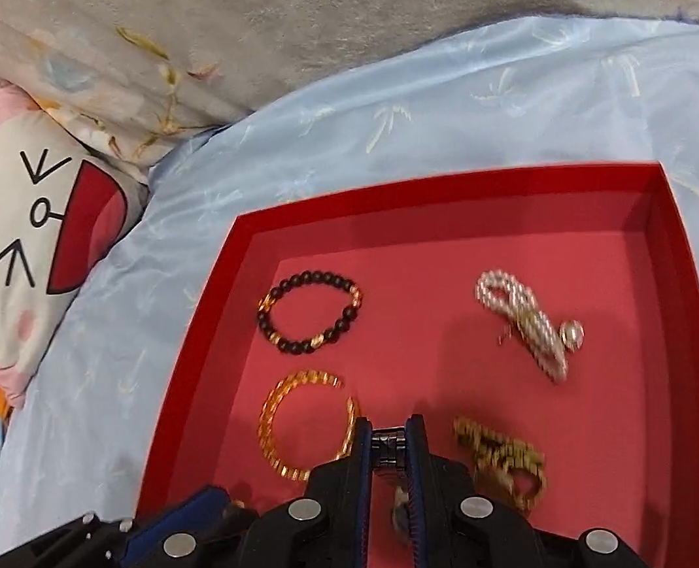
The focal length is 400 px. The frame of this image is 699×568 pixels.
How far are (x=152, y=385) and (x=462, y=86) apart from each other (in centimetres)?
32.6

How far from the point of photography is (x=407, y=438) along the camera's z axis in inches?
4.01

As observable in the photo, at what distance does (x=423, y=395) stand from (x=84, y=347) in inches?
15.16

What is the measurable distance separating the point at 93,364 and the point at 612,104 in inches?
19.21

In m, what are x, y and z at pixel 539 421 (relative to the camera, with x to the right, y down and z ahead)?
(0.080, 0.058, 0.151)

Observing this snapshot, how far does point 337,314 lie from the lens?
232 mm

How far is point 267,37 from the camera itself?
0.33 m

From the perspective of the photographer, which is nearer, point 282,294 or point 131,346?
point 282,294

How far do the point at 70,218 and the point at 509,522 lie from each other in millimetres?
576

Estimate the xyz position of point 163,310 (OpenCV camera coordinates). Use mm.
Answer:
(-164, 20, 330)

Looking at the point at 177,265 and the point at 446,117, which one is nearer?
the point at 446,117

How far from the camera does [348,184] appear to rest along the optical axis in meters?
0.29

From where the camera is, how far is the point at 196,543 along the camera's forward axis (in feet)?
0.21

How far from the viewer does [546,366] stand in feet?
0.52

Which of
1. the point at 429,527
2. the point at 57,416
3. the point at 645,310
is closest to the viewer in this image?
the point at 429,527

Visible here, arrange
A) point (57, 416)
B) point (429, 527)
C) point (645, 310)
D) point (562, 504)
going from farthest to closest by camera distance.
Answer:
point (57, 416)
point (645, 310)
point (562, 504)
point (429, 527)

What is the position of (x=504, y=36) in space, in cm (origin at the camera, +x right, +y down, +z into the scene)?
(11.5, -20.2, 26.2)

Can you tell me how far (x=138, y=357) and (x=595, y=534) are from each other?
344 mm

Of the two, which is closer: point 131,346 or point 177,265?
point 131,346

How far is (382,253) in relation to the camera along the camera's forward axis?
241mm

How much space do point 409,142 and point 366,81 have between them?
3.98 inches

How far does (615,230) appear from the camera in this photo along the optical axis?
0.582 feet

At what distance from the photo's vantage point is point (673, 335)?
0.423 feet
